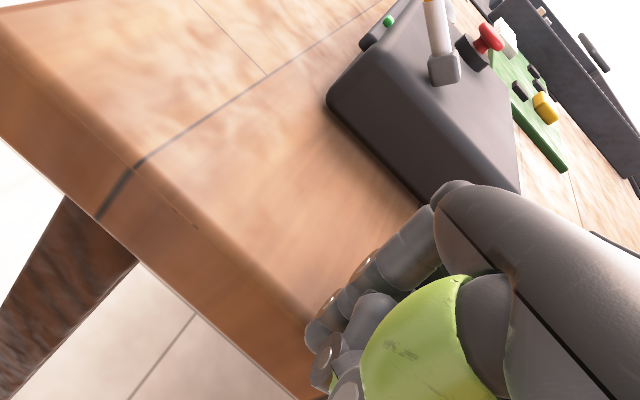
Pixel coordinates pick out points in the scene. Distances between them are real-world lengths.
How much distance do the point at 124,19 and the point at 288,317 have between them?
0.156 metres

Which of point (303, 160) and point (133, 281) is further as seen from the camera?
point (133, 281)

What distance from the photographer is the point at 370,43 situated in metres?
0.268

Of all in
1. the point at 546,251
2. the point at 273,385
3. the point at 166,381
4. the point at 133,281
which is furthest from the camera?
the point at 273,385

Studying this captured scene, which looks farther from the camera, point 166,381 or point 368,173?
point 166,381

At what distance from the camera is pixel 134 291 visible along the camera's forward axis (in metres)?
0.920

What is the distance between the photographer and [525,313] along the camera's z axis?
74 mm

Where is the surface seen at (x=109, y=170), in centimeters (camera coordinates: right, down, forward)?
(-8.3, -1.2, 17.1)

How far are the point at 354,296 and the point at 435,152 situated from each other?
148 millimetres

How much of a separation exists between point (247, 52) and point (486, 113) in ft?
0.599

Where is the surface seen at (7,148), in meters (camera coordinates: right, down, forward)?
(-0.646, -0.106, 0.902)

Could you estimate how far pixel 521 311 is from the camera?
2.97 inches

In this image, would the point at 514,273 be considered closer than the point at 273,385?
Yes

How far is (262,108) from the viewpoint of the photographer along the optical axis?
239 millimetres

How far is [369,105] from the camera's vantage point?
26.9cm

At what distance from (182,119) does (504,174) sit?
0.197 m

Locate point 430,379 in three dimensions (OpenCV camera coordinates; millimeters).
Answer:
(21, 35, 84)

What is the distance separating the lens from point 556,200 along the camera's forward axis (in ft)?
1.825

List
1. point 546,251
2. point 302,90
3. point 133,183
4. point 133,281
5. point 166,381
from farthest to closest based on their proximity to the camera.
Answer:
point 133,281 → point 166,381 → point 302,90 → point 133,183 → point 546,251

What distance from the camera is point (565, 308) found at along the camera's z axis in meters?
0.069

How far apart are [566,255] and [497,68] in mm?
687

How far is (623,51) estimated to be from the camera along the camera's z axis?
3353 mm

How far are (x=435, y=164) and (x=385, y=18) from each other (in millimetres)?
102
